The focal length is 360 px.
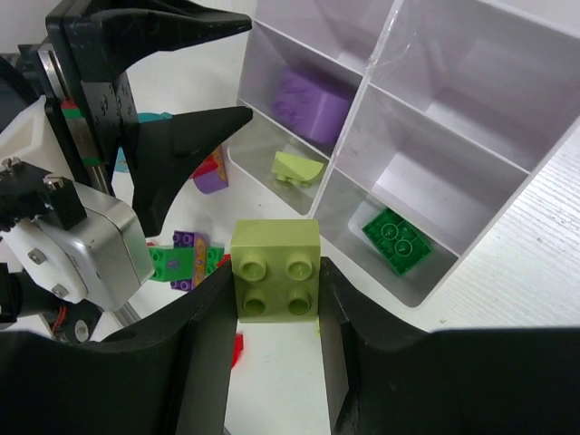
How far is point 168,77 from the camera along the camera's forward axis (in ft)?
1.431

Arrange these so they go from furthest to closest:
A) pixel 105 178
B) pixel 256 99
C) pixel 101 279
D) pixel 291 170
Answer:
pixel 291 170 → pixel 256 99 → pixel 105 178 → pixel 101 279

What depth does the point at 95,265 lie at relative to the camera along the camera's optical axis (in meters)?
0.119

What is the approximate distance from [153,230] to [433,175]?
210 millimetres

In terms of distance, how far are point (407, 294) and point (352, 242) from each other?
0.258 feet

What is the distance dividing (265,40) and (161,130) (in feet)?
0.320

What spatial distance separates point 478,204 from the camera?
264mm

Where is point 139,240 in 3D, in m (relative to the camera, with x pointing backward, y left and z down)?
(-0.135, 0.058, 0.008)

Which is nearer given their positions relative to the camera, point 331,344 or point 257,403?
point 331,344

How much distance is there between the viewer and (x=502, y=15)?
149 mm

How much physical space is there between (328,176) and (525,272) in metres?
0.157

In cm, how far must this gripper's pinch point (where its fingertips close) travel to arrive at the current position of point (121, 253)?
6.0

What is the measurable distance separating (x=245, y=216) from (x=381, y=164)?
15.4cm

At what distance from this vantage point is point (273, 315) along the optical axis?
0.140m

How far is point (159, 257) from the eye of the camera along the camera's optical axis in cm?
33.5

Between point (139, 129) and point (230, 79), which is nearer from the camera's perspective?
point (139, 129)

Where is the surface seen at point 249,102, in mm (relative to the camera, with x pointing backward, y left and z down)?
(-275, 32, -90)

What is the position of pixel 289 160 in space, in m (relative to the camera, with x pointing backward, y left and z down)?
(-0.308, 0.002, -0.051)

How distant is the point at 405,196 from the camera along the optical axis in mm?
291

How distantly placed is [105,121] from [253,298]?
0.109 metres

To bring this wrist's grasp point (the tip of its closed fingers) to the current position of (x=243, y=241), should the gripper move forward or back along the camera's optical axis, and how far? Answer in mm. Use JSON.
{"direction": "back", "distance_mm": 18}

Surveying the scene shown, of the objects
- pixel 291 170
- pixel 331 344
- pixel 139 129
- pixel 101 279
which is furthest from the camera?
pixel 291 170

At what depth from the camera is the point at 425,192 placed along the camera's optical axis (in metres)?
0.283

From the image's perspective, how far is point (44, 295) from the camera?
0.485 meters

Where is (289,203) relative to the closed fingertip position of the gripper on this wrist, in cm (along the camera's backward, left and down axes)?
(-12.5, -0.4, -3.2)

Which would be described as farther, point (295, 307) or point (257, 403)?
point (257, 403)

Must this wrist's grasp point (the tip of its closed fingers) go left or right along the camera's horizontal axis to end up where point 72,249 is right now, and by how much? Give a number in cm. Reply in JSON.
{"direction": "left", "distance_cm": 6.5}
